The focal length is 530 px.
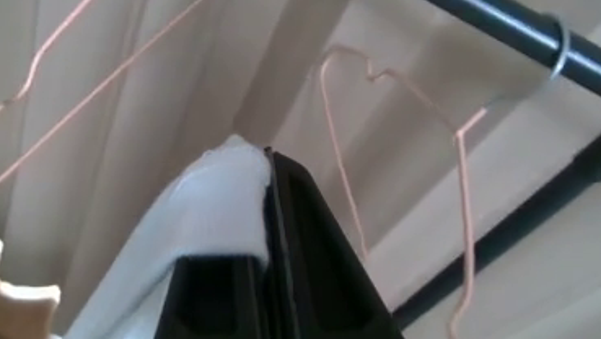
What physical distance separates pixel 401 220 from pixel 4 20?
0.684 meters

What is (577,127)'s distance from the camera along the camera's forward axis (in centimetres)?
65.2

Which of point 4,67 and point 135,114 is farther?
point 4,67

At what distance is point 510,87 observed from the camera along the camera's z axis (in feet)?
1.975

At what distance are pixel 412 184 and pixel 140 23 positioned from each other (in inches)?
15.60

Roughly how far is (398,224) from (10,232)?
2.764ft

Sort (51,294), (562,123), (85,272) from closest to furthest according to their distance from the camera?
(562,123) → (85,272) → (51,294)

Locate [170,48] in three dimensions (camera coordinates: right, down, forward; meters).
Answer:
(-0.164, -0.153, 0.653)

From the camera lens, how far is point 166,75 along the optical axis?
69.1cm

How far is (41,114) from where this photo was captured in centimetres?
84.5

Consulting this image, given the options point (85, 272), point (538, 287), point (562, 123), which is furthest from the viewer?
point (85, 272)

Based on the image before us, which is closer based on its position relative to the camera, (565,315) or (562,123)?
(562,123)

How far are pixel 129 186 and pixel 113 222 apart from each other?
0.333 feet

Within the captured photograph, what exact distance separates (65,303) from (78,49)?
61.6 cm

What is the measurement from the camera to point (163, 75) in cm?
68.9

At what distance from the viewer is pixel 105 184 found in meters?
0.812

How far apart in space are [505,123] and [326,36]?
0.707 ft

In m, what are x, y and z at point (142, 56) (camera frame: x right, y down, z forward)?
(-0.198, -0.142, 0.644)

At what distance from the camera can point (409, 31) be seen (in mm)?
627

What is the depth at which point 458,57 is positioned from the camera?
0.632 metres

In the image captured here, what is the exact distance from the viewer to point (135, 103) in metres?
0.701

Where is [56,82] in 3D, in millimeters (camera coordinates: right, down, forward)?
(-390, -141, 800)
